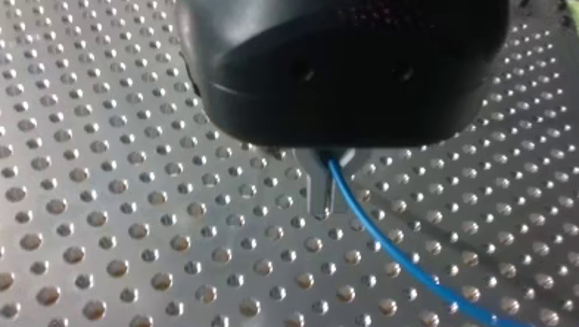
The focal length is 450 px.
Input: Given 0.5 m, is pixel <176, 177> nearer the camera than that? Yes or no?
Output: yes
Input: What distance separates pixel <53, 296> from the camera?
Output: 18.6 cm
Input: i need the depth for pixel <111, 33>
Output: 29.7 cm
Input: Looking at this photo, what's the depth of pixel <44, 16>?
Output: 29.6 cm
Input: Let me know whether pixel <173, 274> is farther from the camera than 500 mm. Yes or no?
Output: no
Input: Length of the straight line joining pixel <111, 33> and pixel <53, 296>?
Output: 17.9 cm
